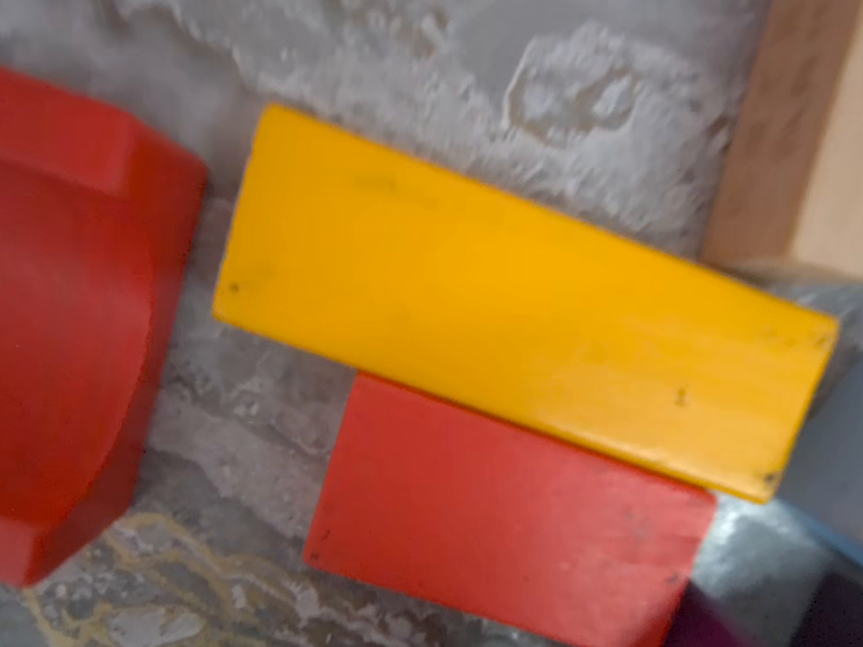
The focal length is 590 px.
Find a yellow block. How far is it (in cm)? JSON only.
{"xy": [388, 266], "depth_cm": 8.5}
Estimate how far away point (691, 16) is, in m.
0.10
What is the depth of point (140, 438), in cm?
9.9
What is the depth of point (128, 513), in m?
0.10
